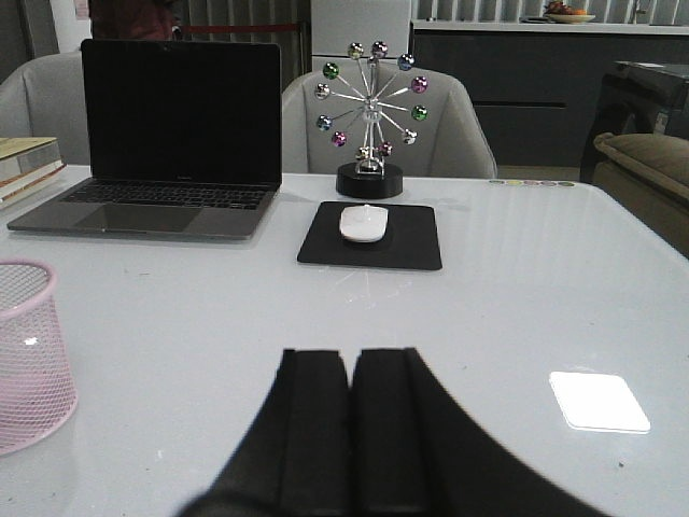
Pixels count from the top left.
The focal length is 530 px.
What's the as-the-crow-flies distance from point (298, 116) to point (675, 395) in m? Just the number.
0.798

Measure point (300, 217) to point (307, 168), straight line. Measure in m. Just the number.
0.372

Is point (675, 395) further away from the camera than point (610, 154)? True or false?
False

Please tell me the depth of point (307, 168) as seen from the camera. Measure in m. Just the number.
1.077

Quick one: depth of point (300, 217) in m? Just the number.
0.724

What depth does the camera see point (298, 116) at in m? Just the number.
1.030

